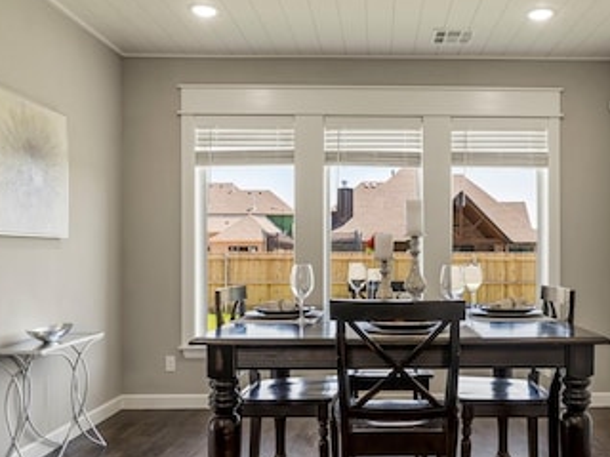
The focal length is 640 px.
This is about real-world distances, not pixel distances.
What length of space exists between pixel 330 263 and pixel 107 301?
64.5 inches

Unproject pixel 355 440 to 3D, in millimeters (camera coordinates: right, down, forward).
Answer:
(164, 677, 2012)

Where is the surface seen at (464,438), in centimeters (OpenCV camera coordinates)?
(64, 84, 247)

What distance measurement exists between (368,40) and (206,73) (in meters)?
1.29

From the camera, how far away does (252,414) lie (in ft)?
8.40

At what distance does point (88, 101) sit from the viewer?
464cm

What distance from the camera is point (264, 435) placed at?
4183 millimetres

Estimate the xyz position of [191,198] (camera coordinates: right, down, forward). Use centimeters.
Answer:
(-83, -21, 509)

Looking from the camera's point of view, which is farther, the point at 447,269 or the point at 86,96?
the point at 86,96

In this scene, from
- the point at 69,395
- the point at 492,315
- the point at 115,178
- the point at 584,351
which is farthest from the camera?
the point at 115,178

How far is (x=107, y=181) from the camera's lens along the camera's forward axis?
4.92 metres

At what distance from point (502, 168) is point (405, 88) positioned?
974 millimetres

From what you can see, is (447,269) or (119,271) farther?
(119,271)

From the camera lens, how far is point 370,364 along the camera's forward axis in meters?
2.21

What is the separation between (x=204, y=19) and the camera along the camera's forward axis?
172 inches

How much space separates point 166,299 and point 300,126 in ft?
5.46

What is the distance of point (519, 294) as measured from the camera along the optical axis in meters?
4.88

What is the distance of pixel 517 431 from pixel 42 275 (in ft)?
10.1

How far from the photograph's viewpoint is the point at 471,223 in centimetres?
491

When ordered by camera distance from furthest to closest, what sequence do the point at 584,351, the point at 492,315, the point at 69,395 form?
the point at 69,395 > the point at 492,315 > the point at 584,351

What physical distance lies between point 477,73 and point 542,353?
323 centimetres

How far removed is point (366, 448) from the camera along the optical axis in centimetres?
201
